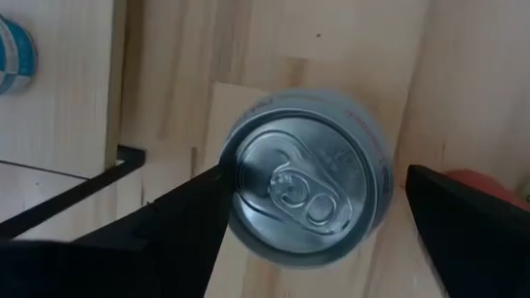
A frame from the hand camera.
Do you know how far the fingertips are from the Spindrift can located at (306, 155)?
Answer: Approximately 1.3 centimeters.
